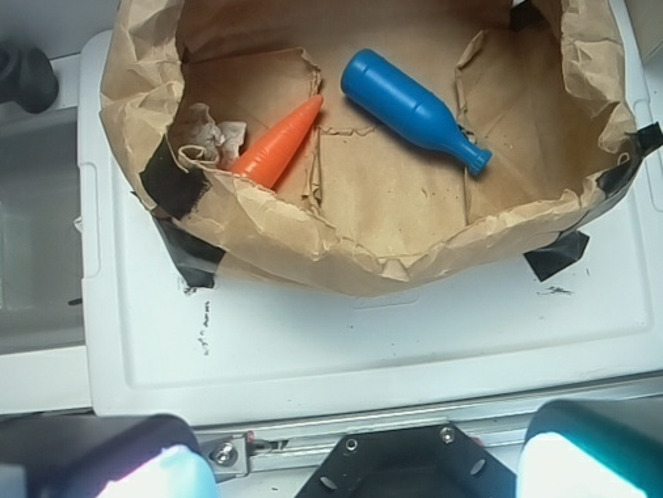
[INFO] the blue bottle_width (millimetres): 32
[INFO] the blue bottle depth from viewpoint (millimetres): 276
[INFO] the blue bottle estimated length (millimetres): 110
